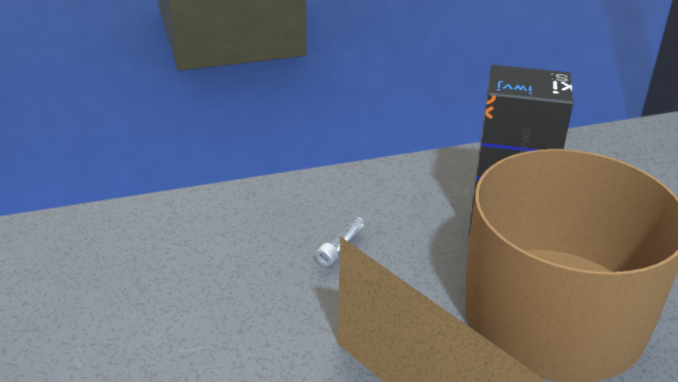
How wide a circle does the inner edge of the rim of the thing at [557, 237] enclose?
76 mm
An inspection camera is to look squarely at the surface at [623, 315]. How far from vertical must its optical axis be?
89°
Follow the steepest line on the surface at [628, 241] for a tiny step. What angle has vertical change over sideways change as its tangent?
88°
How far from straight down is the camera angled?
55°
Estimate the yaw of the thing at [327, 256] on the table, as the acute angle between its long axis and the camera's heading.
31°
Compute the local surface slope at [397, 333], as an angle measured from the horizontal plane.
90°
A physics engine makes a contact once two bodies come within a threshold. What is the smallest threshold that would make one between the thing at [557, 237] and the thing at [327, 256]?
56 mm
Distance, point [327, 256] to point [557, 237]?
102 mm
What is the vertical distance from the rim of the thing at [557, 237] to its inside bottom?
52 mm
